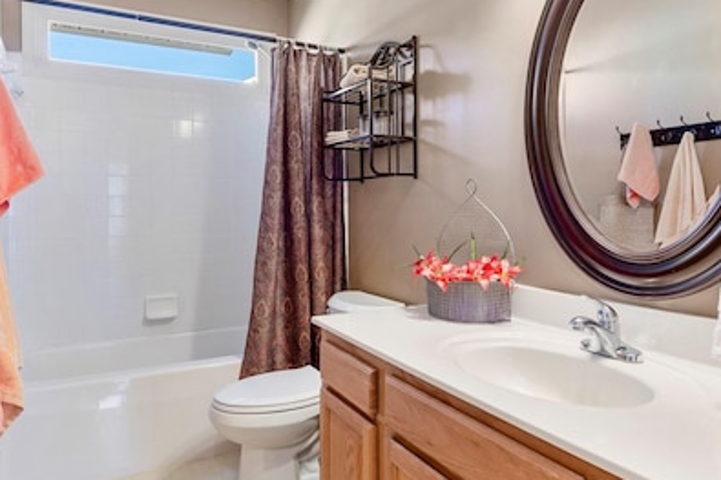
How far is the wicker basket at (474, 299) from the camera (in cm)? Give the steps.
Edges: (426, 301), (511, 304)
Physical size ≈ 26.0 cm
Apparent size = √((511 − 426)² + (304 − 301)²) = 85 px
Focal length ≈ 500 px
Distance from the camera = focal length × physical size ÷ apparent size = 500 × 26.0 ÷ 85 = 152.9 cm
